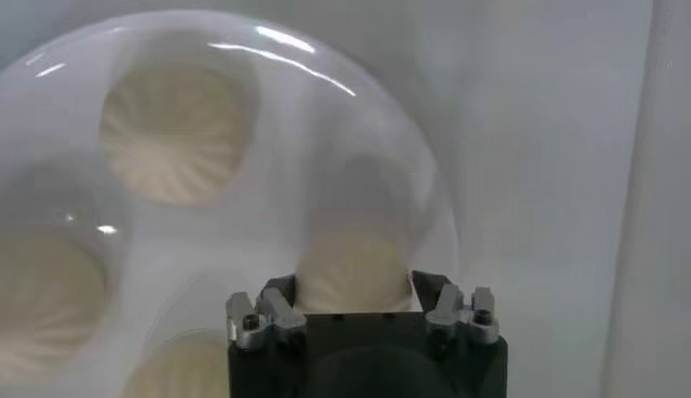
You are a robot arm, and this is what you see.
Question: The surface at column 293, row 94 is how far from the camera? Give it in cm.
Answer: 22.5 centimeters

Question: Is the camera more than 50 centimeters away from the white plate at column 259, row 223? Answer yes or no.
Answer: no

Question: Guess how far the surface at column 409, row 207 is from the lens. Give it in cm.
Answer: 24.4 centimeters

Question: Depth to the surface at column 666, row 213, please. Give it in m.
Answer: 0.286 meters

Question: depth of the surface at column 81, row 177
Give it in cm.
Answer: 21.5 centimeters

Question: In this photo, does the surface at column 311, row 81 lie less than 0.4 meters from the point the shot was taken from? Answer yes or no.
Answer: yes

